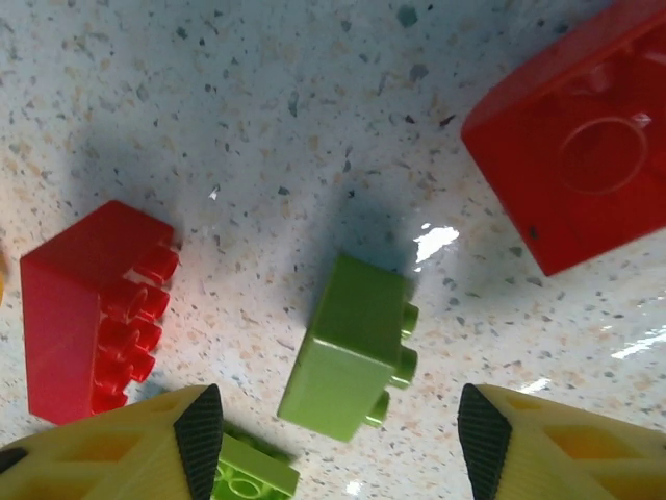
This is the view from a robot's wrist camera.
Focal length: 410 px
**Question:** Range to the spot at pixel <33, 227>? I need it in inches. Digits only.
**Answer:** 4.9

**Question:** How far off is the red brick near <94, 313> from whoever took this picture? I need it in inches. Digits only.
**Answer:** 3.6

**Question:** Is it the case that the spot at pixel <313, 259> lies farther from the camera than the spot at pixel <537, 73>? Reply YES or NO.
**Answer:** YES

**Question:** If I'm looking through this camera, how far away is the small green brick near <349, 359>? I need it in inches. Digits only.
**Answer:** 3.3

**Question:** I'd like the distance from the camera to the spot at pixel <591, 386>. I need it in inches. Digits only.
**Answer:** 4.5

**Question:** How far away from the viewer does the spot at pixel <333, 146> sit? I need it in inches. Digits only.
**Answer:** 3.6

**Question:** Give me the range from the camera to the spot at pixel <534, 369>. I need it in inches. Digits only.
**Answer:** 4.5

